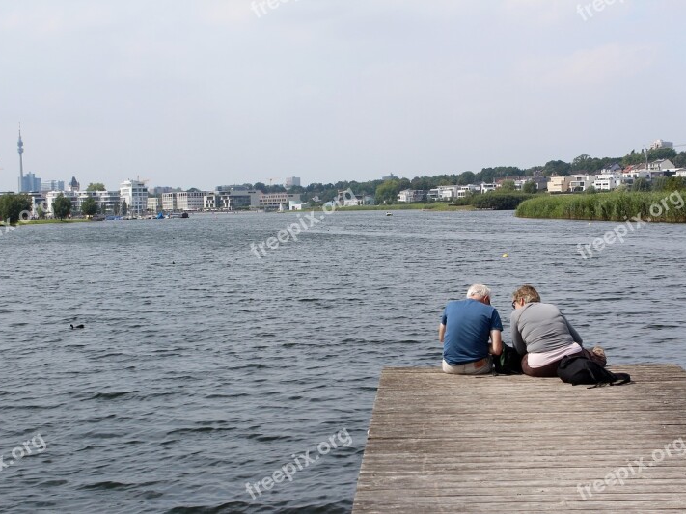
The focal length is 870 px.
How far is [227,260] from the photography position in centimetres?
6391

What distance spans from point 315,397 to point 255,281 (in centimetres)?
2849

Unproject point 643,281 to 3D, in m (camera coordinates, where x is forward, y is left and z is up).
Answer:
(41.32, -14.19, -1.14)

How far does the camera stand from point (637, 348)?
75.0ft

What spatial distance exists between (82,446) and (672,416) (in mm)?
9623

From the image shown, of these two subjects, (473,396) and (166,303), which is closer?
(473,396)

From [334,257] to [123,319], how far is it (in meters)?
33.7

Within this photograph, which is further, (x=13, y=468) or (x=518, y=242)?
(x=518, y=242)

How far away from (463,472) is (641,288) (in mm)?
31188

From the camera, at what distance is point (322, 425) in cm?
1577

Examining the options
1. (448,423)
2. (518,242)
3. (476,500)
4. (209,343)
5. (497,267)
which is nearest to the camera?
(476,500)

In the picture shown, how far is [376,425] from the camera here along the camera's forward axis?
10893 millimetres

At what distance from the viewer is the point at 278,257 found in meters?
65.1

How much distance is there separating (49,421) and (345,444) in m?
5.96

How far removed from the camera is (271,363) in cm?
2183

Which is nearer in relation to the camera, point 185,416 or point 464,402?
point 464,402

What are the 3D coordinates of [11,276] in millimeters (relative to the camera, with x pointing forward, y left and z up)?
(53887, 20766, -1209)

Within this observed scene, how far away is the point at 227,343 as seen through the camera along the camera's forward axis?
24908mm

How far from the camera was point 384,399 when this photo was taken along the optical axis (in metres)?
12.4

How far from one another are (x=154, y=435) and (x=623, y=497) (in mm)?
9554

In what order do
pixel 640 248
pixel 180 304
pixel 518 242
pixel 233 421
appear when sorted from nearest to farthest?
pixel 233 421
pixel 180 304
pixel 640 248
pixel 518 242

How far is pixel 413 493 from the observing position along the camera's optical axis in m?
8.29

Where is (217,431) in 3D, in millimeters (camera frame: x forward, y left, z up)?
(15584, 2259, -3146)
